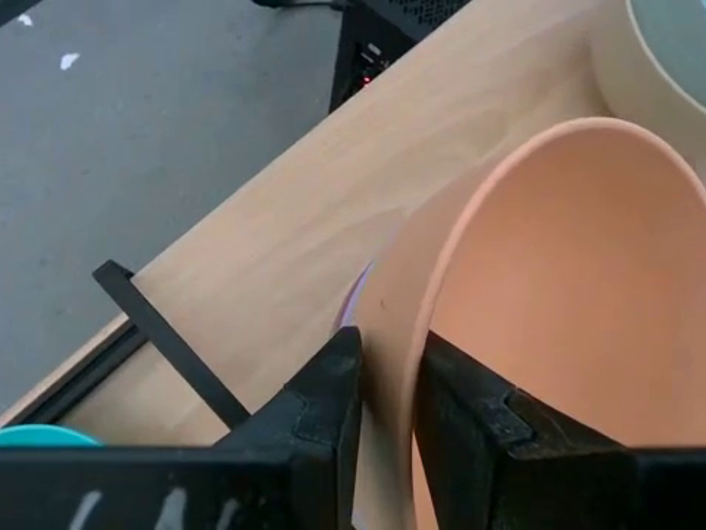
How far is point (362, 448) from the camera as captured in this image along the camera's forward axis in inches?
3.96

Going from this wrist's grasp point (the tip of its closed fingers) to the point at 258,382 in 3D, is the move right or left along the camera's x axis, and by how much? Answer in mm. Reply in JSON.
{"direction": "left", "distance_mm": 58}

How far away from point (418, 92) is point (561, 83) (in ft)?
0.311

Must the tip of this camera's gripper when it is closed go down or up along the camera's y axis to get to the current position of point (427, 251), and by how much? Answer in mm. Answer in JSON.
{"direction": "up", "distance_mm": 23}

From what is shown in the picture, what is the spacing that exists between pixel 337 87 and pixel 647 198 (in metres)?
0.955

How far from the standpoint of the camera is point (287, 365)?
9.80 inches

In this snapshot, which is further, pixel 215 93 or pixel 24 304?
pixel 215 93

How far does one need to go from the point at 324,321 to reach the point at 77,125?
1.301 m

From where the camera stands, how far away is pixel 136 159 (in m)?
1.260

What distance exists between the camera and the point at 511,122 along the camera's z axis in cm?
29.2

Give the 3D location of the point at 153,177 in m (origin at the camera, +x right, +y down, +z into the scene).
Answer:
(-0.530, -0.232, 1.256)

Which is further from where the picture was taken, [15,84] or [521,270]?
[15,84]

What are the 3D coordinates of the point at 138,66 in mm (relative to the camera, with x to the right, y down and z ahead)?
(-596, -551, 1314)

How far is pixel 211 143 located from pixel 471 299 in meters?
1.265

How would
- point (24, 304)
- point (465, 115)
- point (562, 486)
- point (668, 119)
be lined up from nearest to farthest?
point (562, 486), point (668, 119), point (465, 115), point (24, 304)

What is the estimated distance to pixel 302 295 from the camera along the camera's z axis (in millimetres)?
254

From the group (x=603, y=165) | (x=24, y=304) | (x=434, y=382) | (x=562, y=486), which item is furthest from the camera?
(x=24, y=304)

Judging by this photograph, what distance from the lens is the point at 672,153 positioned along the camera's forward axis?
0.137 meters

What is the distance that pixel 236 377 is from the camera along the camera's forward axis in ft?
0.798

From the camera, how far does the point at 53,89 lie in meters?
1.271

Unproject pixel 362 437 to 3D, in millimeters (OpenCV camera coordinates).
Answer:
(2, 37, 100)

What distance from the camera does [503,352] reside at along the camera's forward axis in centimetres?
16.2

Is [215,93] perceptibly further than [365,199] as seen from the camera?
Yes

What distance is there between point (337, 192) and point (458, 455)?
0.208m

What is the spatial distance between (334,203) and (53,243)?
1191mm

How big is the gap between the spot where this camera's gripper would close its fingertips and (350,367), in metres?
0.028

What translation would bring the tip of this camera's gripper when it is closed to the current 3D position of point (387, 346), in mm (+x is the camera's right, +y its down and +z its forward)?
(-2, -4, -13)
